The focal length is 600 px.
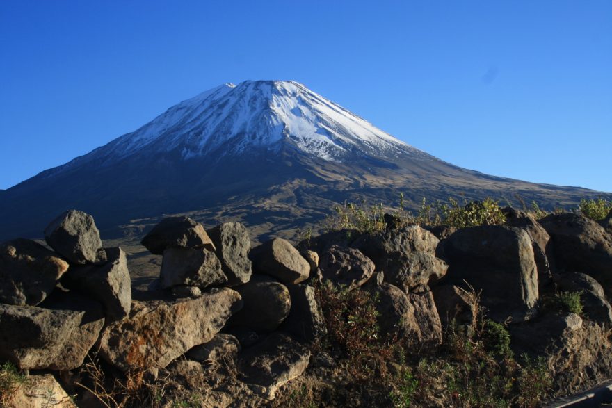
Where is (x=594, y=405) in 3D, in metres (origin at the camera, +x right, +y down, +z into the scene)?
(2.67, 1.87, 5.57)

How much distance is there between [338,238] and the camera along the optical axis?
23.9 feet

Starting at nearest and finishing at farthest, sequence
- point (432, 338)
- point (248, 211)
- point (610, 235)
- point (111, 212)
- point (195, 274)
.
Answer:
point (195, 274) < point (432, 338) < point (610, 235) < point (248, 211) < point (111, 212)

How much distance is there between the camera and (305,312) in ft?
17.7

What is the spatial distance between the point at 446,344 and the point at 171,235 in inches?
116

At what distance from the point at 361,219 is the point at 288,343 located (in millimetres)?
3018

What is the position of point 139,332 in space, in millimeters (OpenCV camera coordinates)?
(-1236, 955, 4461)

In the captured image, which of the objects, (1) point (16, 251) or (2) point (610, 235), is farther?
(2) point (610, 235)

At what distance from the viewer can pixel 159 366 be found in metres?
4.46

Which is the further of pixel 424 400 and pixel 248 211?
pixel 248 211

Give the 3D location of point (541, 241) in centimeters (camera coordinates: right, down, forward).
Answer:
(290, 46, 740)

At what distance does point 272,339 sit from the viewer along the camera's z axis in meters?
5.23

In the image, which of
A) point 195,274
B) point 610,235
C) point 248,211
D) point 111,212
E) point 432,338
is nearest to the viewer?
point 195,274

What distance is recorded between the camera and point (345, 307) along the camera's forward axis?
219 inches

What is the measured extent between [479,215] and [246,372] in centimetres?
463

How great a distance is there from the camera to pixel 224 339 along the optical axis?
16.2 ft

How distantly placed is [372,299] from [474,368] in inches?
46.3

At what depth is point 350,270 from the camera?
5.89 metres

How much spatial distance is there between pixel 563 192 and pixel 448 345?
75.2 meters

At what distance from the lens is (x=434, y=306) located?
6172 mm

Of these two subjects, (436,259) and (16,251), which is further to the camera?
(436,259)

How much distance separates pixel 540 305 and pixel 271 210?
2357 inches

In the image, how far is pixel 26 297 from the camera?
13.0 feet
